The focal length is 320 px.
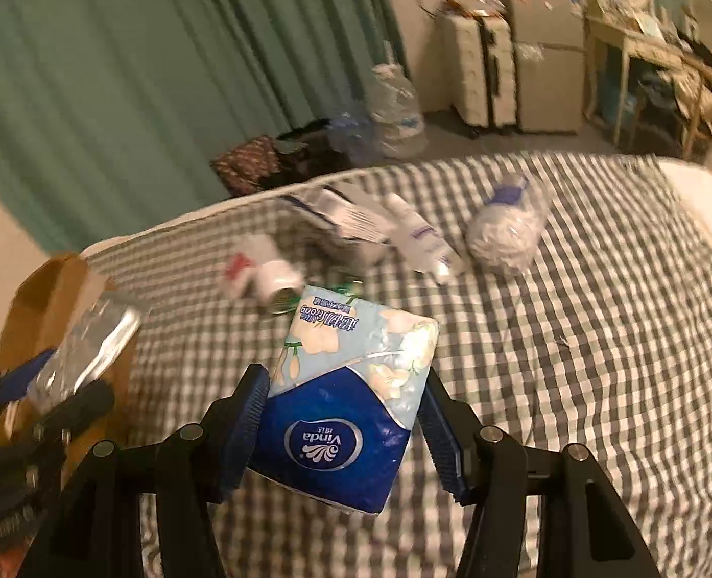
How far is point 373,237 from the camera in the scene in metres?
0.274

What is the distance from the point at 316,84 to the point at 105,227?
1386 millimetres

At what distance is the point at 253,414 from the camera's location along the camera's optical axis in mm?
86

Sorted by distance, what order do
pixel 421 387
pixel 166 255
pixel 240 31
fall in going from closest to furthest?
pixel 421 387 → pixel 166 255 → pixel 240 31

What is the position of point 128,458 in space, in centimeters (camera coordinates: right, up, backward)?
(-6.1, -4.6, -5.9)

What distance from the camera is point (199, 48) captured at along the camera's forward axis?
1.004m

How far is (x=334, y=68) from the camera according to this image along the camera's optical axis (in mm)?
1426

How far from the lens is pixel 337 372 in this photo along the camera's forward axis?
9.5 centimetres

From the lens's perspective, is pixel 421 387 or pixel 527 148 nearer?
pixel 421 387

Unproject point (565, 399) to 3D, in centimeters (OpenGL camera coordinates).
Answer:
(14.8, -7.7, -17.6)

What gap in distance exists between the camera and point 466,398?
0.204 meters

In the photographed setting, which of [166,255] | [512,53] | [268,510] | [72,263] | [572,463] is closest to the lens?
[572,463]

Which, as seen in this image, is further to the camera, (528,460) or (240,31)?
(240,31)

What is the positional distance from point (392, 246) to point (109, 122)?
37.44 inches

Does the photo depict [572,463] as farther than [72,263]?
No

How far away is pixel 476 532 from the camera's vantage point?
4.4cm

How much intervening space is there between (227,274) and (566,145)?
1.571 meters

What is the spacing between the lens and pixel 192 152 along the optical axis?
104.1cm

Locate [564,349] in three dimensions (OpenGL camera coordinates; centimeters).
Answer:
(15.8, -4.5, -19.6)

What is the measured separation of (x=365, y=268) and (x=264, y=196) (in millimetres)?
192

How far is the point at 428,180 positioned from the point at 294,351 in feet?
0.913

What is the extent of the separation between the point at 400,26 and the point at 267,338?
64.87 inches

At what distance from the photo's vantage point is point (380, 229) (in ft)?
0.929
